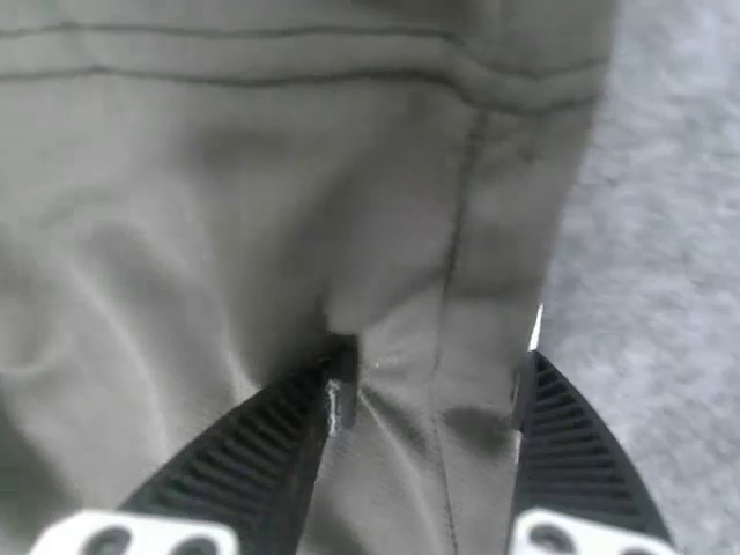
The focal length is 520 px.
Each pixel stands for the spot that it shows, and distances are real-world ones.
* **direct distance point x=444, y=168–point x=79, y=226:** 0.08 m.
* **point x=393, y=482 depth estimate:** 0.13 m.
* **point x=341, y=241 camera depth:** 0.11 m.
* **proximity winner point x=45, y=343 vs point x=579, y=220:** Point x=579, y=220.
